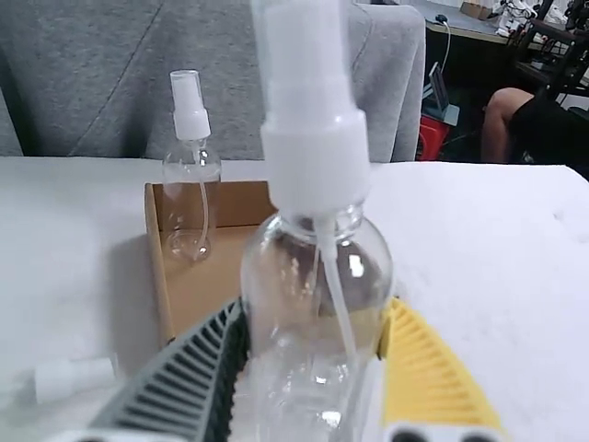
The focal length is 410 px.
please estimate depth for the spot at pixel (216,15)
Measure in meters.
0.44 meters, roughly.
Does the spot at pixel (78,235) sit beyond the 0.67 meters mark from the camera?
no
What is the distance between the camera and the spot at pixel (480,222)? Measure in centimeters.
About 50 centimeters.
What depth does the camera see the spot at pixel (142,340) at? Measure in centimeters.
Looks like 30 centimeters.
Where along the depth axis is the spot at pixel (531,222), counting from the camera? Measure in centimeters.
52 centimeters.
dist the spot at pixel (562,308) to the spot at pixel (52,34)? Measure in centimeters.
Looks like 58 centimeters.
